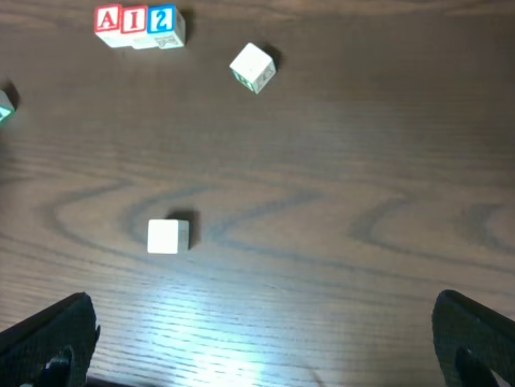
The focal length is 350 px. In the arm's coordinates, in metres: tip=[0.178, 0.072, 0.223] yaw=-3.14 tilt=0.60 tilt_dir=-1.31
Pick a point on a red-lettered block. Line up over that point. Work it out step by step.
Red-lettered block: pixel (115, 36)
Going straight down, the gripper lands at: (303, 266)
Gap right in the picture ≈ -0.191 m
Gap up in the picture ≈ 0.233 m
Picture right, in the arm's axes = (cos(yaw), sin(yaw)) = (cos(-3.14), sin(-3.14)) = (-1.000, -0.002)
Picture up, in the arm's axes = (-sin(yaw), cos(yaw)) = (0.002, -1.000)
Move = gap right · picture right + gap up · picture up = -0.191 · (-1.000, -0.002) + 0.233 · (0.002, -1.000) = (0.191, -0.233) m
Goal = tip + move = (0.178, 0.072) + (0.191, -0.233) = (0.369, -0.161) m
Distance to move = √(0.191² + (-0.233)²) = 0.301 m
Lined up already (within 0.02 m)? 0.301 ≥ 0.02, so no
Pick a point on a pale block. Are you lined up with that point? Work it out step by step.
Pale block: pixel (167, 230)
Going straight down, the gripper lands at: (303, 266)
Gap right in the picture ≈ -0.121 m
Gap up in the picture ≈ 0.032 m
Picture right, in the arm's axes = (cos(yaw), sin(yaw)) = (cos(-3.14), sin(-3.14)) = (-1.000, -0.002)
Picture up, in the arm's axes = (-sin(yaw), cos(yaw)) = (0.002, -1.000)
Move = gap right · picture right + gap up · picture up = -0.121 · (-1.000, -0.002) + 0.032 · (0.002, -1.000) = (0.121, -0.032) m
Goal = tip + move = (0.178, 0.072) + (0.121, -0.032) = (0.299, 0.040) m
Distance to move = √(0.121² + (-0.032)²) = 0.125 m
Lined up (within 0.02 m)? 0.125 ≥ 0.02, so no
